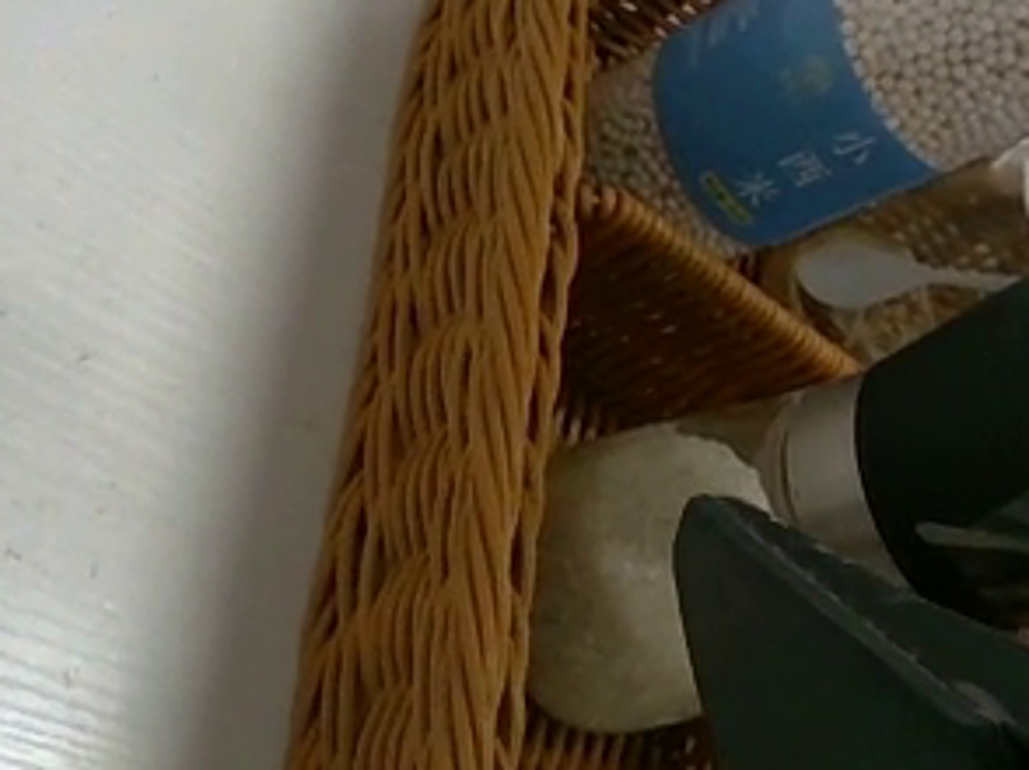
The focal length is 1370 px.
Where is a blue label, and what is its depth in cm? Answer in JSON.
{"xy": [775, 138], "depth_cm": 30.5}
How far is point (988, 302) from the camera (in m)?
0.22
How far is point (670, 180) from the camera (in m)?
0.33
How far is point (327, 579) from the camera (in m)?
0.27
